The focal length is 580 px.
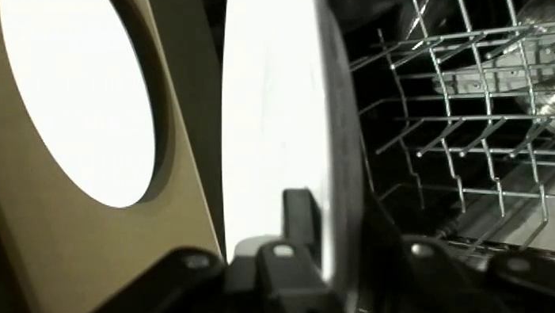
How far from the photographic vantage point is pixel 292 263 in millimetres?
124

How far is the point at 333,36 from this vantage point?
0.15m

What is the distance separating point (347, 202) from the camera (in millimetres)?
147

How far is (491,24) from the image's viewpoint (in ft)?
1.79

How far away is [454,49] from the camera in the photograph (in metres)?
0.56

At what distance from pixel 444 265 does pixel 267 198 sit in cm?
10.5

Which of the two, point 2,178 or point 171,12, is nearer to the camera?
point 171,12

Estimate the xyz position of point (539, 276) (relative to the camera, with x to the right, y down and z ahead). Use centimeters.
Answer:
(5.2, 2.4, 12.1)

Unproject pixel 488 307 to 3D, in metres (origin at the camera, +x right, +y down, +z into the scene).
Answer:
(0.036, 0.026, 0.103)

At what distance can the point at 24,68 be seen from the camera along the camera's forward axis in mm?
460

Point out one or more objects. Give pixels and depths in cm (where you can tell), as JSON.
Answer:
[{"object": "counter", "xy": [94, 261], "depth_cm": 56.7}, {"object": "held plate", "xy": [268, 78]}, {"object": "resting plate", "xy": [78, 70], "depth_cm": 40.2}]

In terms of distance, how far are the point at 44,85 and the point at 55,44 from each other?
51 mm

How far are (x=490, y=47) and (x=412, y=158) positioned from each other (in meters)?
0.14

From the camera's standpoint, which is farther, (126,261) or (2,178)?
(2,178)

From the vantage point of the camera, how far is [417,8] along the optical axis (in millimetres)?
558

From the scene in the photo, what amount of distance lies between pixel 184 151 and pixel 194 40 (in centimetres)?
7.1

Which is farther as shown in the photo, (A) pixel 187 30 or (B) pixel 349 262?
(A) pixel 187 30

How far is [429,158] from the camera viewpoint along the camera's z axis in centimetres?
63.6
